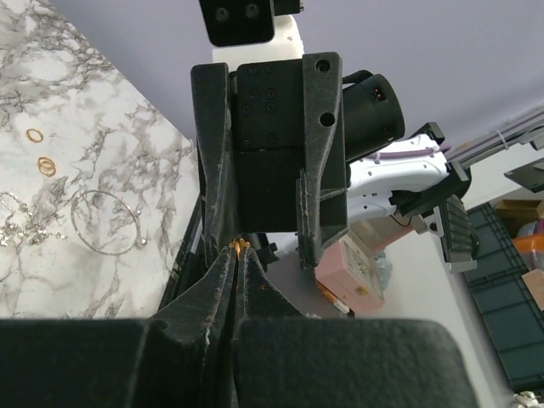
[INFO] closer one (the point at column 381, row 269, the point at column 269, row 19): point at column 269, row 19
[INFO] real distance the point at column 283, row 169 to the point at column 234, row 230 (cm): 5
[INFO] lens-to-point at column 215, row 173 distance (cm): 18
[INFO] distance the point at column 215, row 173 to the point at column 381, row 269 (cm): 115
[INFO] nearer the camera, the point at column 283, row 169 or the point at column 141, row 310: point at column 283, row 169
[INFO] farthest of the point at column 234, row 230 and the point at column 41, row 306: point at column 41, row 306
